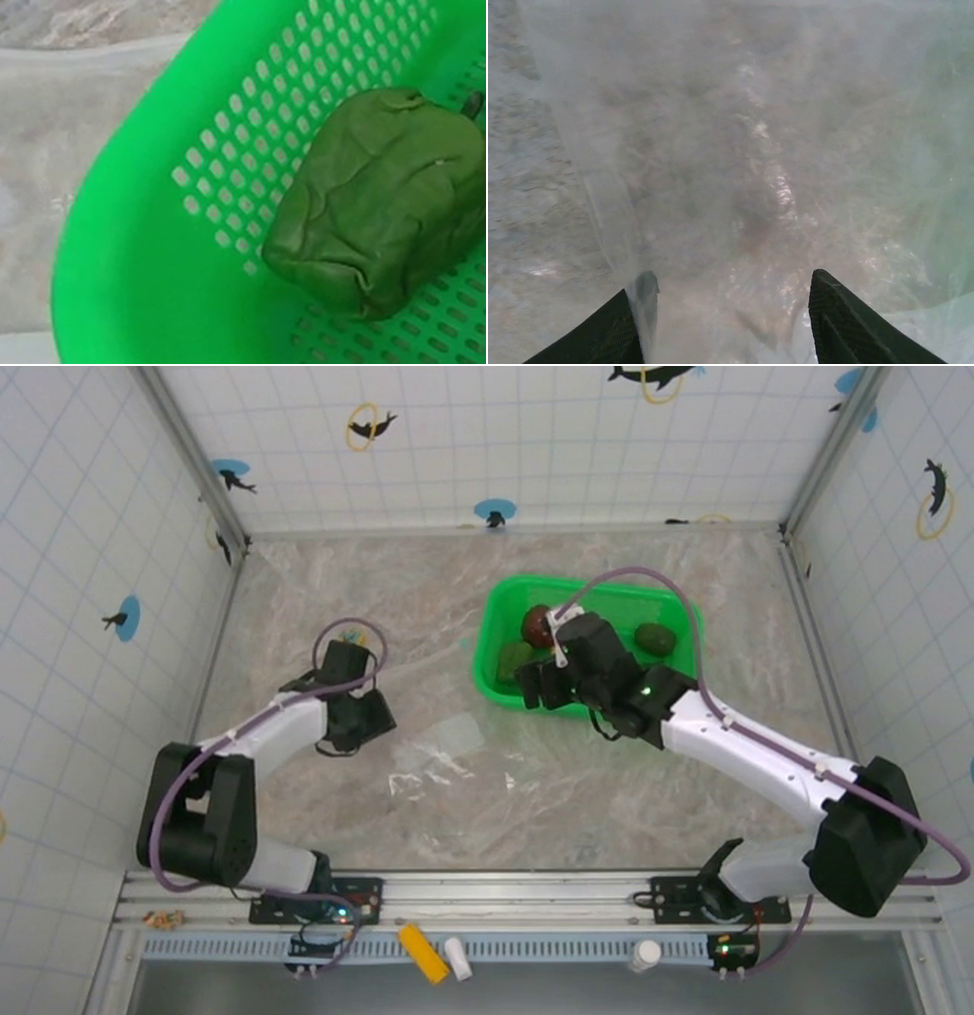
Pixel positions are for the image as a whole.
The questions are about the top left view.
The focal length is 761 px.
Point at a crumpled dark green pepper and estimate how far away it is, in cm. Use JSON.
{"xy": [388, 200], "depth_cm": 23.7}
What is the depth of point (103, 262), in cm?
21.2
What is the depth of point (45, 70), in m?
0.365
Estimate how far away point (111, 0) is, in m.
0.376
